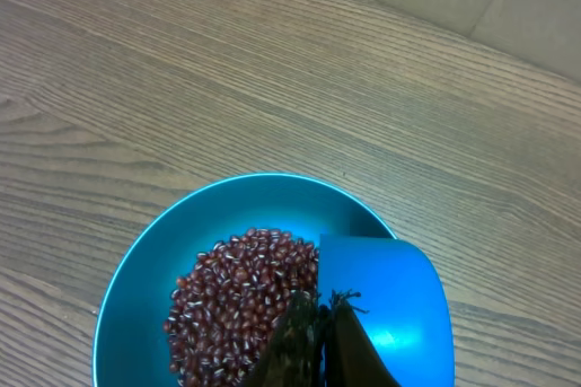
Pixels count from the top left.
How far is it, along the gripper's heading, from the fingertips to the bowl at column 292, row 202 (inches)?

Roughly 5.3 in ahead of the tips.

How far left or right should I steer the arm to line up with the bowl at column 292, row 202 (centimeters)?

2.4 cm to the left or so.

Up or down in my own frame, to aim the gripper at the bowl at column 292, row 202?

Move down.

